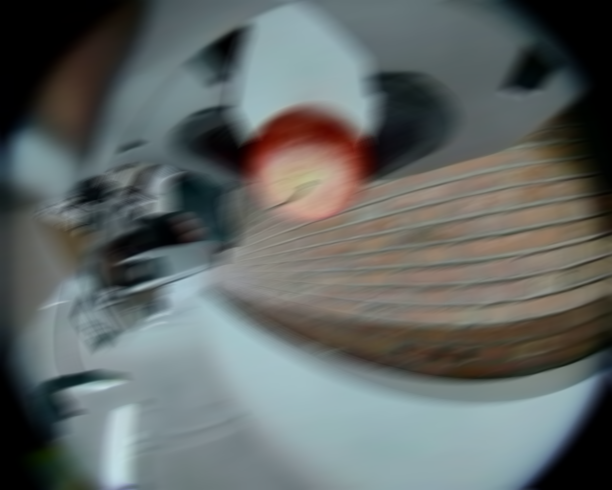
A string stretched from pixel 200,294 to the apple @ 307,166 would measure 319.2 centimetres.
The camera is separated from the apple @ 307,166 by 6.0 centimetres.
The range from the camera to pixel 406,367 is 31.0 centimetres.
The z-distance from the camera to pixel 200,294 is 233.1 centimetres.
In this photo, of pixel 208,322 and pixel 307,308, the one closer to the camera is pixel 307,308.
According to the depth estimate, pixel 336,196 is 6.9 centimetres from the camera.
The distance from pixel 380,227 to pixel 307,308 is 45.9 centimetres.
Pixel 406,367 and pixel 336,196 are 54.6 centimetres apart.
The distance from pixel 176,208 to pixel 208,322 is 184.3 centimetres.
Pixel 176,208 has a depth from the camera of 77.6 centimetres.
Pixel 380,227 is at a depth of 43.8 centimetres.
